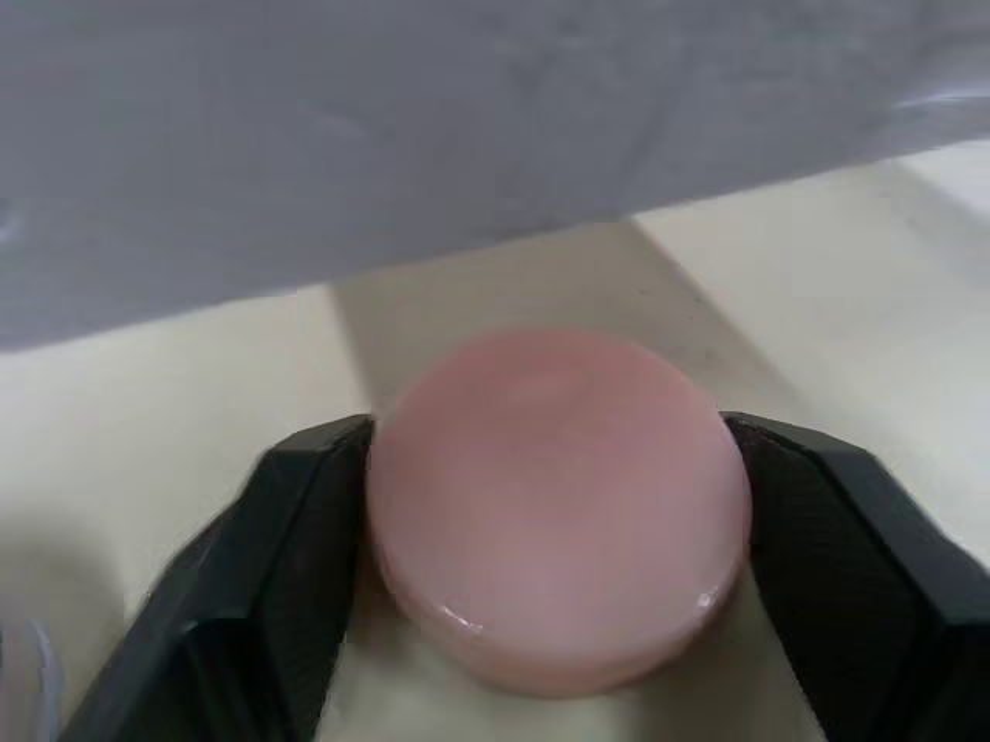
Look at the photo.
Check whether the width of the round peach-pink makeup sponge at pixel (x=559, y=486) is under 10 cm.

Yep

